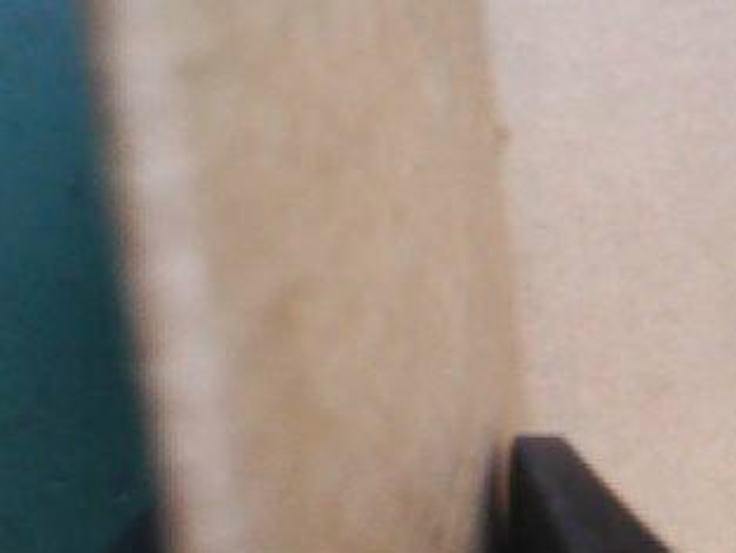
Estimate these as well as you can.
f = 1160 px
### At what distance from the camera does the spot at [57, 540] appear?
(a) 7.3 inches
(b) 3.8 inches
(a) 7.3 inches

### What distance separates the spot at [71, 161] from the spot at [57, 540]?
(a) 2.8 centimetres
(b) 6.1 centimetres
(b) 6.1 centimetres

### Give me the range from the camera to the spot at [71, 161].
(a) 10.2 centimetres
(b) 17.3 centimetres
(b) 17.3 centimetres

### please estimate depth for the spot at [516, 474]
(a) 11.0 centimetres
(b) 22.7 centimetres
(a) 11.0 centimetres

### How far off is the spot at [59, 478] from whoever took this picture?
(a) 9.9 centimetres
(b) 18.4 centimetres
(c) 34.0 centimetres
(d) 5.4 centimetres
(b) 18.4 centimetres

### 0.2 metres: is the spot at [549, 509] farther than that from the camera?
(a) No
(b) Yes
(a) No

